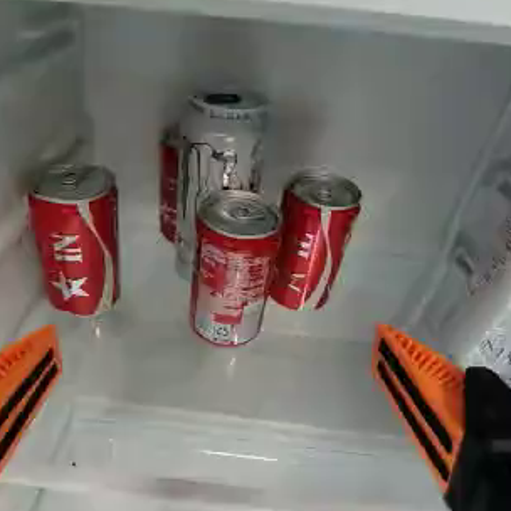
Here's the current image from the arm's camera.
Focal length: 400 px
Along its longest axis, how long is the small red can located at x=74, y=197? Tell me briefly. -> Approximately 4.3 inches.
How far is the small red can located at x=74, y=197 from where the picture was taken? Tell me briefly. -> Somewhere near 10.1 inches.
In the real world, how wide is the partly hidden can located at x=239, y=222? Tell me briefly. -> roughly 2.0 inches
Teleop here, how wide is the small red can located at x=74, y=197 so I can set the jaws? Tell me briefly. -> Close to 2.1 inches.
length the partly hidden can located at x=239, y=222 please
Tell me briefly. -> close to 4.4 inches
